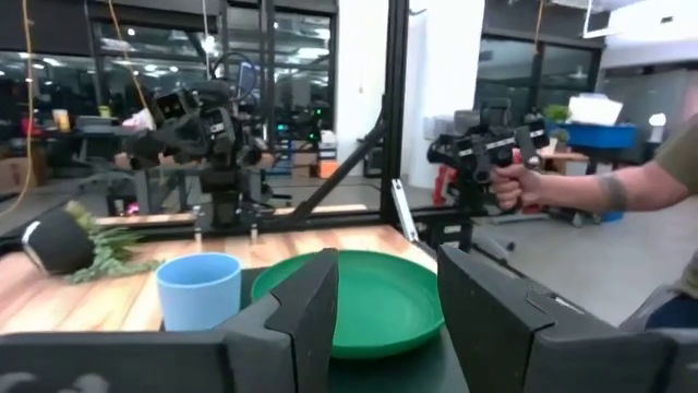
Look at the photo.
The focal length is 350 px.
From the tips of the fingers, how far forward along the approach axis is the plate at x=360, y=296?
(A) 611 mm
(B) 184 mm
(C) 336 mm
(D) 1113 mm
(C) 336 mm
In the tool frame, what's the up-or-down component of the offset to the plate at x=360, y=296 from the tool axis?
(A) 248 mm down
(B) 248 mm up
(A) 248 mm down
